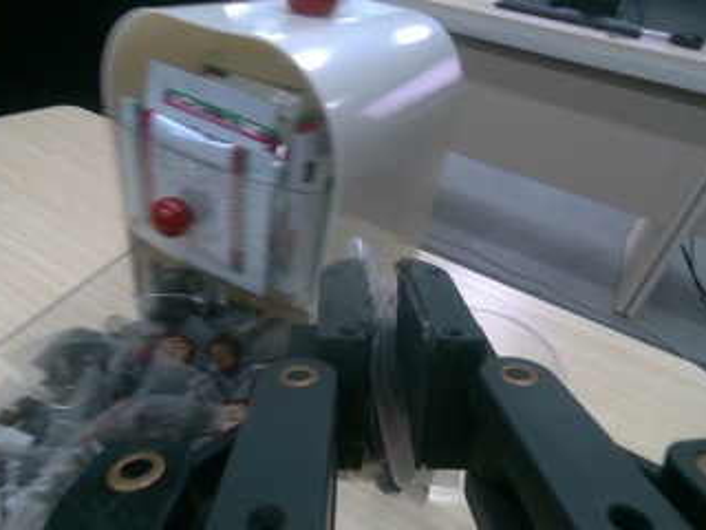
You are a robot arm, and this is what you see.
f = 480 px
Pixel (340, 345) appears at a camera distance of 0.078 m.
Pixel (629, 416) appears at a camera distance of 0.342 m.
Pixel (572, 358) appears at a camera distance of 0.381 m.
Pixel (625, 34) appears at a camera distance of 1.275 m.
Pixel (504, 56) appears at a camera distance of 1.348 m.
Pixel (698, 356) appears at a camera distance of 1.434 m.
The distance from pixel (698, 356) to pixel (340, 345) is 1.711 m.
